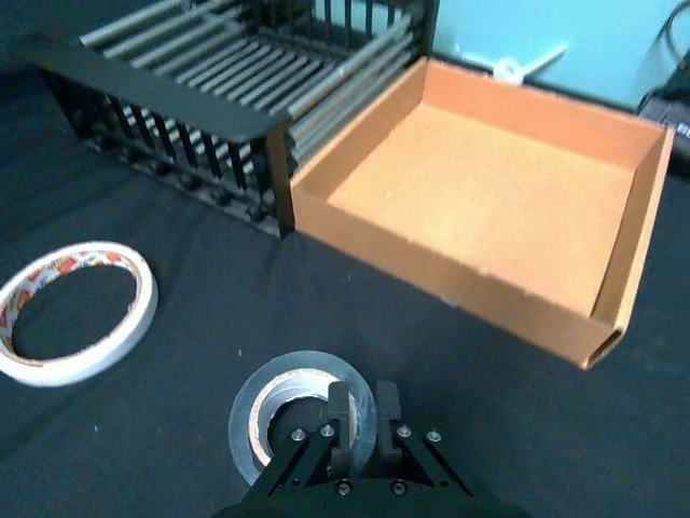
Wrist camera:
| the white tape distance to camera | 25.5 cm. |
| silver tape visible | Yes. |
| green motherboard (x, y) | Not in this picture. |
| the spot at (335, 99) depth | 28.4 cm. |
